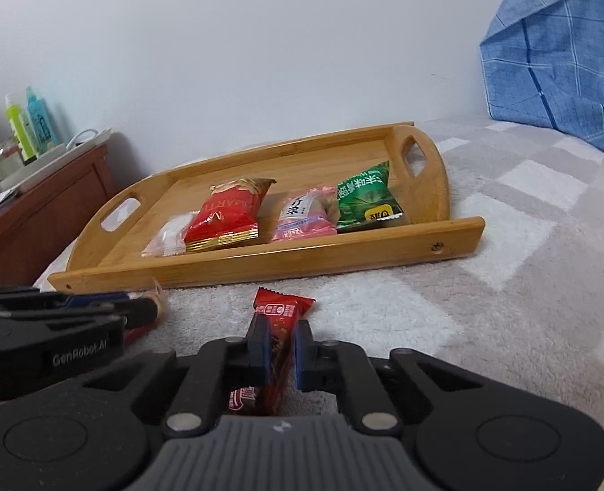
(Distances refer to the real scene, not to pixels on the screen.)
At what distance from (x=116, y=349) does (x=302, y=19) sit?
1.987 ft

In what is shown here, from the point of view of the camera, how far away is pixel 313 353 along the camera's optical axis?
0.098 meters

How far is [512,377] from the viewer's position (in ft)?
0.430

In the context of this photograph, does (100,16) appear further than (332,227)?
Yes

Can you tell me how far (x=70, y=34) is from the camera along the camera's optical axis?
529mm

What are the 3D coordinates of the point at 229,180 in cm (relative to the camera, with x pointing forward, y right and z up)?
(40.4, -8.9, 8.1)

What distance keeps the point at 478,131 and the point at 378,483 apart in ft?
1.622

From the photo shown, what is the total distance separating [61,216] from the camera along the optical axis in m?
0.496

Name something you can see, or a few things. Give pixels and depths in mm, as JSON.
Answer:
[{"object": "dark red bar", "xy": [280, 341], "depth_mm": 144}]

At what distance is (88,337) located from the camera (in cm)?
11.8

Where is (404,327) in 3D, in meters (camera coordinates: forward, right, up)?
(0.174, 0.056, -0.044)

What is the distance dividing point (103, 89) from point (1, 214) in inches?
15.81

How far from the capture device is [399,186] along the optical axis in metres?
0.280

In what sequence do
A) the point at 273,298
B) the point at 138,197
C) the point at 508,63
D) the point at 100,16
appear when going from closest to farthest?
the point at 273,298
the point at 138,197
the point at 508,63
the point at 100,16

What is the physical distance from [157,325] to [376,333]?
5.97 inches

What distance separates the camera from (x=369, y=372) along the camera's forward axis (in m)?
0.080

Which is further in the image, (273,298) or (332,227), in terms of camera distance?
(332,227)

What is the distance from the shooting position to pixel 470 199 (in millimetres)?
260
